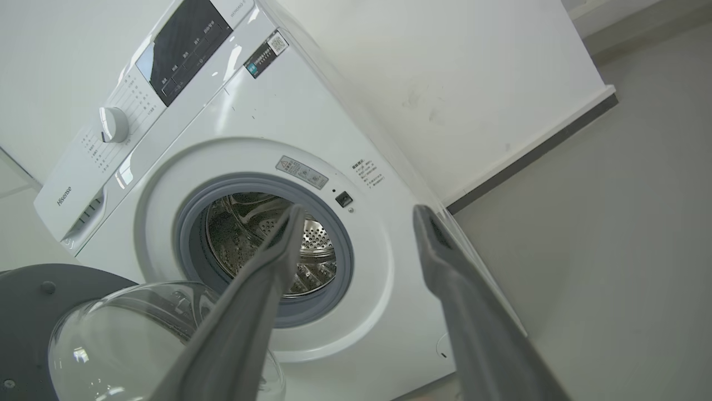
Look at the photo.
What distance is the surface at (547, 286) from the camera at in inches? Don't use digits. Twenty-four inches.
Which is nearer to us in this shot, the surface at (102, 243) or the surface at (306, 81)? The surface at (306, 81).
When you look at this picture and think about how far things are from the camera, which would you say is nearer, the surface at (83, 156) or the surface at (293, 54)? The surface at (293, 54).
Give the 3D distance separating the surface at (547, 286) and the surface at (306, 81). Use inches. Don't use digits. Twenty-seven inches.
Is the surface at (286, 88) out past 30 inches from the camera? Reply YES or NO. NO.
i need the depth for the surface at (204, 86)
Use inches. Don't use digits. Sixteen inches.
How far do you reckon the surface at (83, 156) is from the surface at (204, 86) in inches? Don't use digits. Eleven inches.
